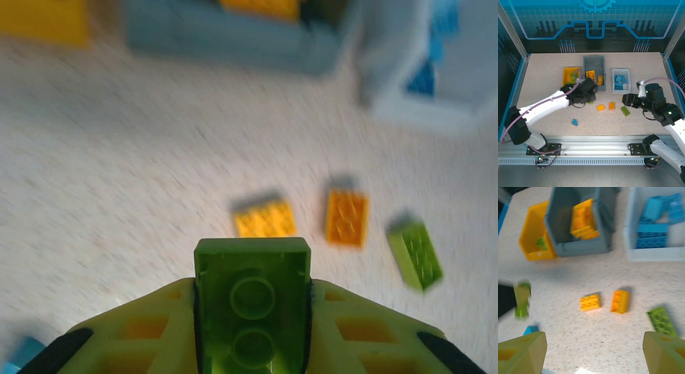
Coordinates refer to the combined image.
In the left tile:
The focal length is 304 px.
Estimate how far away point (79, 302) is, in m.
0.222
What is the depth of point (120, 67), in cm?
23.0
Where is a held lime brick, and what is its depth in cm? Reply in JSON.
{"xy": [252, 273], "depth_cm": 7.9}
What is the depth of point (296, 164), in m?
0.275
